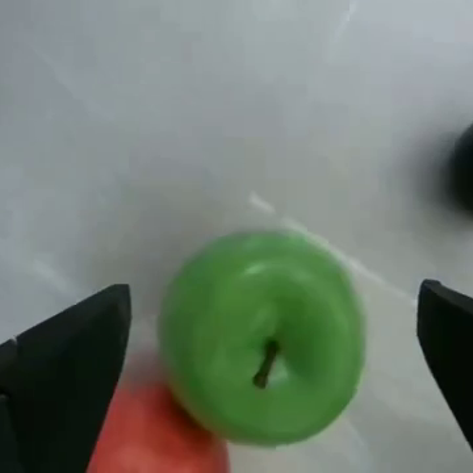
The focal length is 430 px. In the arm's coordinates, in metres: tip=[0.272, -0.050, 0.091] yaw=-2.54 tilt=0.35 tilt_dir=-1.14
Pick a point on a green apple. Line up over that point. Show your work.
Green apple: pixel (262, 334)
Going straight down, the gripper lands at: (268, 287)
Error right in the image ≈ -0.002 m
Error up in the image ≈ -0.014 m
Image right, in the arm's axes = (cos(yaw), sin(yaw)) = (cos(-2.54), sin(-2.54)) = (-0.824, -0.566)
Image up, in the arm's axes = (-sin(yaw), cos(yaw)) = (0.566, -0.824)
Move = error right · image right + error up · image up = -0.002 · (-0.824, -0.566) + (-0.014) · (0.566, -0.824) = (-0.006, 0.013) m
Target = tip + move = (0.272, -0.050) + (-0.006, 0.013) = (0.266, -0.037) m
Distance to move = √((-0.006)² + 0.013²) = 0.014 m
Already lined up (within 0.02 m)? 0.014 < 0.02, so yes
